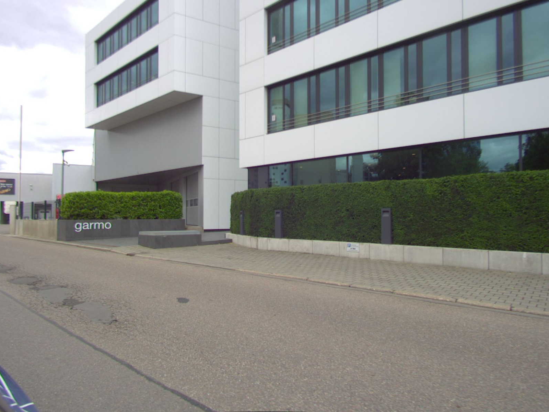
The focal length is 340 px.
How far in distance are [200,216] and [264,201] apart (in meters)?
9.83

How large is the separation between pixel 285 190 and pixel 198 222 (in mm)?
11137

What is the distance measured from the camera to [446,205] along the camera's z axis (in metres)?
8.74

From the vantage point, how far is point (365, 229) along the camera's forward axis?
10.2 m

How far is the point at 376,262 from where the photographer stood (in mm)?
9234

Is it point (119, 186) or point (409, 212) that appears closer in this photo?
point (409, 212)

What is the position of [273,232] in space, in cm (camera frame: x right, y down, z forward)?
(-4, 95, 1257)

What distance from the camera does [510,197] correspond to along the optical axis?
786cm

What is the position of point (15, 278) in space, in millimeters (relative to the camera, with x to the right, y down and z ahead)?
(-6065, 1648, 7966)

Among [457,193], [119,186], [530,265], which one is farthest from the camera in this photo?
[119,186]

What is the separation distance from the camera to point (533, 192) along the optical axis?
7.61m

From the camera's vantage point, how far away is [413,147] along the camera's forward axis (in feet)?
37.8

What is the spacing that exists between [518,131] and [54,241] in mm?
20618

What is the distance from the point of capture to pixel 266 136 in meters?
15.5

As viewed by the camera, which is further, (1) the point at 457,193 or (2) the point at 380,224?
(2) the point at 380,224

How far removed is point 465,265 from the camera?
8420mm

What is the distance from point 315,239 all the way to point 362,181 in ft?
7.86

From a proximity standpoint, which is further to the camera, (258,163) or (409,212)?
(258,163)

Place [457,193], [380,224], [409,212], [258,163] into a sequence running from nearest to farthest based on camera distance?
[457,193]
[409,212]
[380,224]
[258,163]

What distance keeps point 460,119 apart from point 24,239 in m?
23.3

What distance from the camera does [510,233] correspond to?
789 cm

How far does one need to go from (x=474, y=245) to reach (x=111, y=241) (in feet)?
52.5

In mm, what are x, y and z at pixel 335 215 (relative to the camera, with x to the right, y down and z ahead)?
(1931, 306, 10901)
